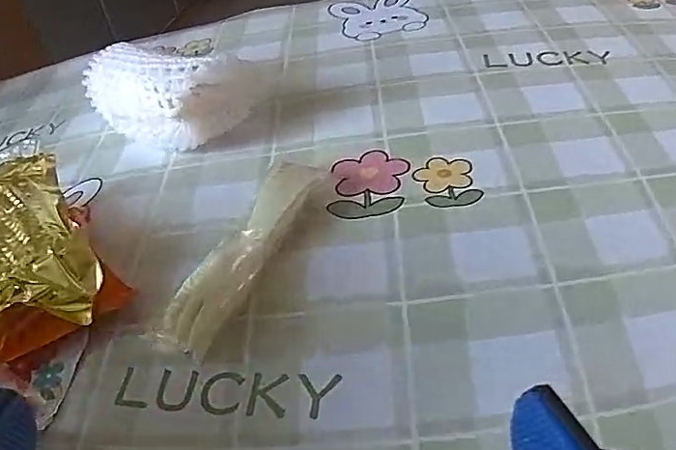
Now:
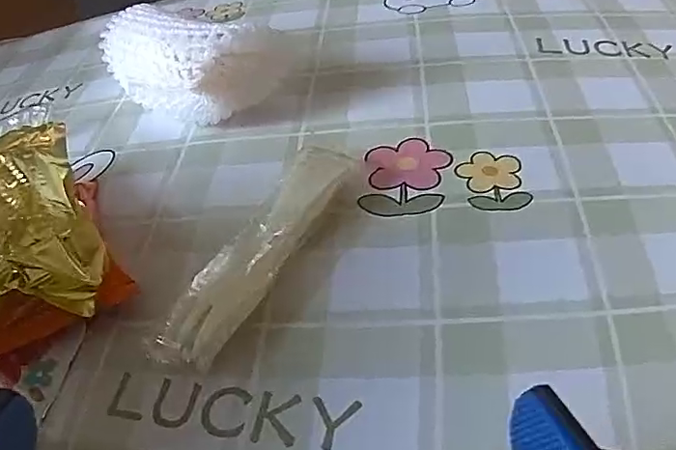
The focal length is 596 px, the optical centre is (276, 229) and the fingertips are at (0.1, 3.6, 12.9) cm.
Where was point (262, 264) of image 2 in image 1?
[244, 266]
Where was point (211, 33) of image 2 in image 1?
[188, 66]
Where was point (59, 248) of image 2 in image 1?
[56, 265]
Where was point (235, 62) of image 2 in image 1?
[209, 92]
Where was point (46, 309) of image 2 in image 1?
[49, 319]
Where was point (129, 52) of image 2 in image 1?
[111, 87]
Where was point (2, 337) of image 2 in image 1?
[10, 346]
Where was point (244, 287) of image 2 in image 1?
[230, 286]
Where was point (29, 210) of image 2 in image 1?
[27, 232]
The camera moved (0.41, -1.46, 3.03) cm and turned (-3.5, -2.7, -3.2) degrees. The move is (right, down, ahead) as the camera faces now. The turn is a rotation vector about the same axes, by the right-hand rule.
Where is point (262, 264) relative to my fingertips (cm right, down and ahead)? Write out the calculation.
Match in image 1: (244, 266)
Lens distortion: small
Corrected for the turn = (244, 266) rotated by (3.5, 2.7, 3.2) degrees = (271, 228)
Disparity in y = 228 - 264 = -36 px
Pixels from centre = 228 - 229 = -1 px
Depth = (focal length * move down - pixels from centre * move ahead) / disparity = (596 * (-1.46) - (-1) * 3.03) / (-36) = (-870.16 - (-3.03)) / (-36) = -867.13 / (-36) = 24.1 cm
Right of the camera = (x - centre x) * depth / focal length = (262 - 276) * 24.1 / 596 = -0.6 cm
Down from the camera = (y - centre y) * depth / focal length = (264 - 229) * 24.1 / 596 = 1.4 cm
Offset = (right, down, depth) - fingertips = (-0.6, 1.4, 24.1) - (0.1, 3.6, 12.9) = (-0.7, -2.2, 11.2) cm
If I closed now, would that point be between the fingertips? no
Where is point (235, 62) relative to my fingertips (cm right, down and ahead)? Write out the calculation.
Match in image 1: (209, 92)
Lens distortion: too large to triangulate
Estimated depth ~ 29.8 cm
Right of the camera ~ -2.1 cm
Down from the camera ~ -8.6 cm
Offset = (right, down, depth) - fingertips = (-2.1, -8.6, 29.8) - (0.1, 3.6, 12.9) = (-2.2, -12.2, 16.9) cm
If I closed now, would that point be between the fingertips? no
